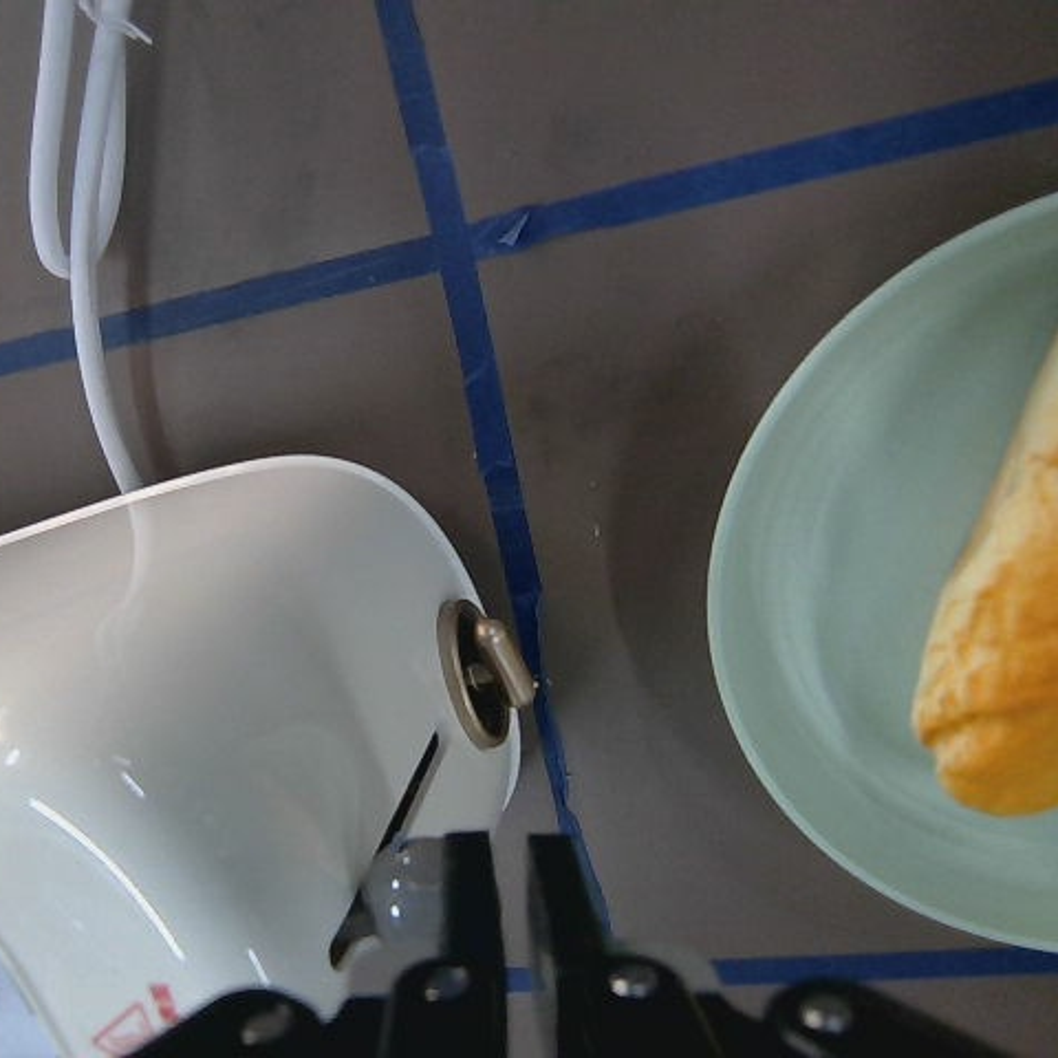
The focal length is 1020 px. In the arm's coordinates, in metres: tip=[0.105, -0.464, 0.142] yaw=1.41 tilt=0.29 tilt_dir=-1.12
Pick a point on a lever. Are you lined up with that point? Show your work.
Lever: pixel (402, 884)
Spot straight below the gripper: (592, 602)
Error right in the image ≈ -0.019 m
Error up in the image ≈ -0.005 m
Image right, in the arm's axes = (cos(yaw), sin(yaw)) = (cos(1.41), sin(1.41)) = (0.160, 0.987)
Image up, in the arm's axes = (-sin(yaw), cos(yaw)) = (-0.987, 0.160)
Move = error right × image right + error up × image up = -0.019 × (0.160, 0.987) + (-0.005) × (-0.987, 0.160) = (0.002, -0.020) m
New position = tip + move = (0.105, -0.464) + (0.002, -0.020) = (0.107, -0.484) m
Length of the move = √(0.002² + (-0.020)²) = 0.02010 m
Lined up (within 0.02 m)? 0.02010 ≥ 0.02, so no
